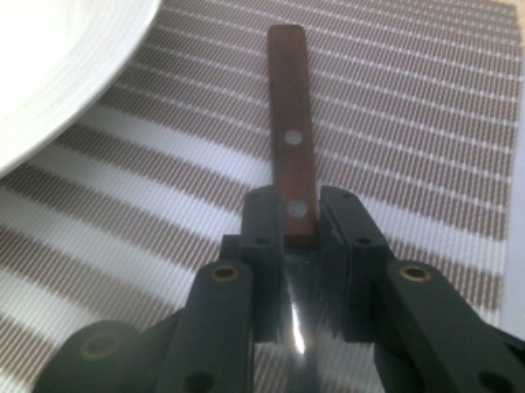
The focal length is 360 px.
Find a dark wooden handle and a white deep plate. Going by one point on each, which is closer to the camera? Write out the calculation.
Dark wooden handle: at (291, 116), depth ≈ 10.9 cm
White deep plate: at (22, 58), depth ≈ 14.4 cm
Compare the depths: 10.9 < 14.4
Closer to the camera: dark wooden handle
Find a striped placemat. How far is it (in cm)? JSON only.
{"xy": [75, 248], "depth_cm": 11.2}
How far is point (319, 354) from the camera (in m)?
0.084
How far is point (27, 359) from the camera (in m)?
0.096
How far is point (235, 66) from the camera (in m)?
0.149
